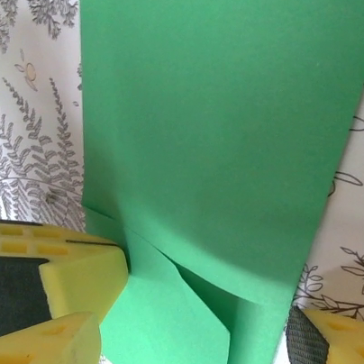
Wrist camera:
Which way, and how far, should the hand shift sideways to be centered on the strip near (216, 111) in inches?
Looks like 0.2 inches to the right.
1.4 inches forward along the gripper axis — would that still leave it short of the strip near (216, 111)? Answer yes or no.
no
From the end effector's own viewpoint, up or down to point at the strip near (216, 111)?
Needs to go up.
